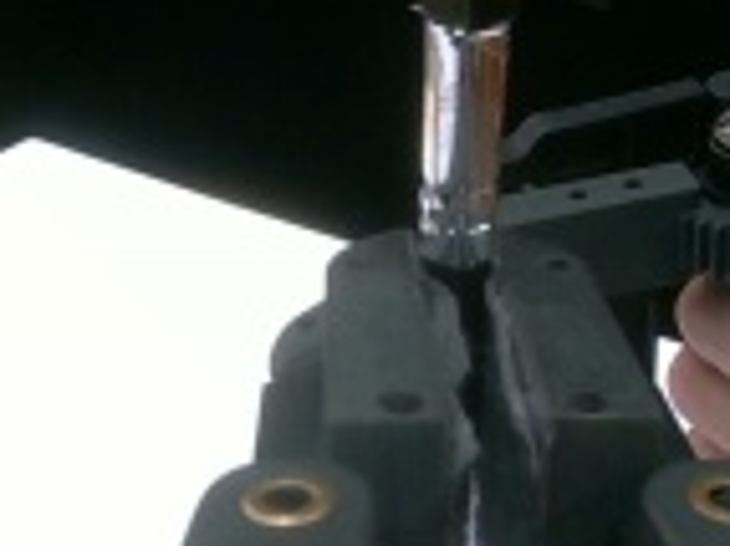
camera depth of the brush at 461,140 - 0.095 meters.
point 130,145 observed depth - 1.311 meters.
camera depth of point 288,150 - 1.203 meters.
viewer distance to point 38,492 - 0.353 meters.
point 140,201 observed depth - 0.542 meters.
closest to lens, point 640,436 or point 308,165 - Point 640,436.
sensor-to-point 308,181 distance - 1.208 meters.
